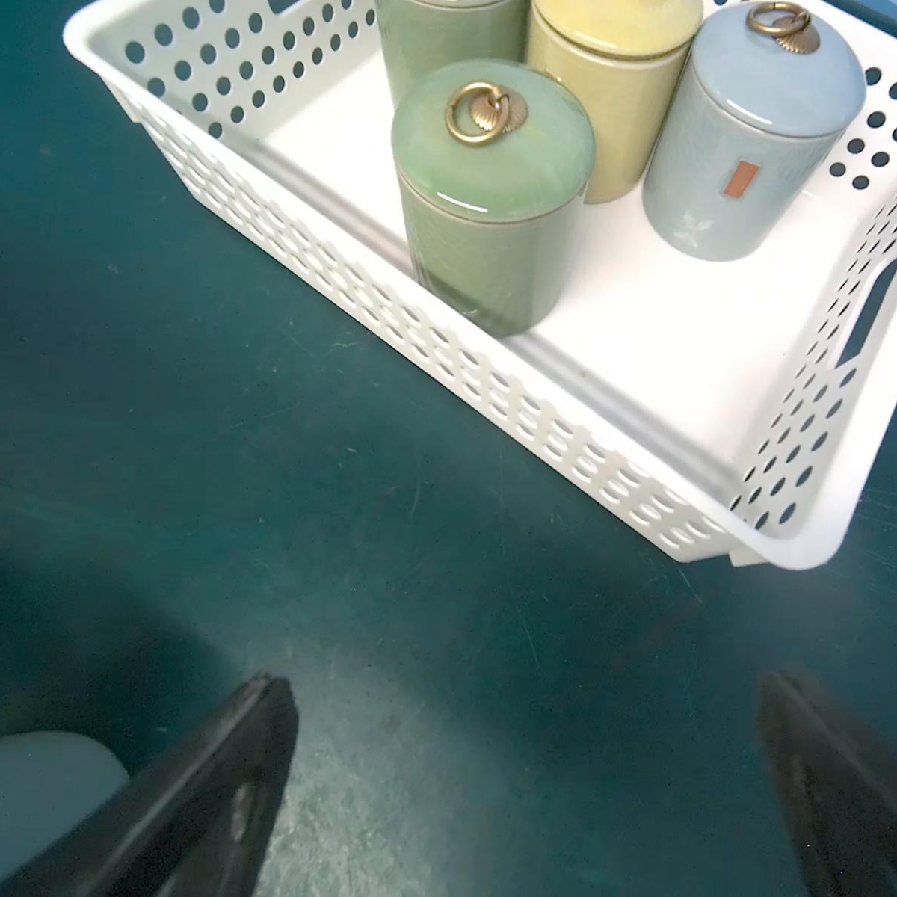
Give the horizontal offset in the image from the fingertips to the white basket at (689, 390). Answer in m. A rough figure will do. 0.09 m right
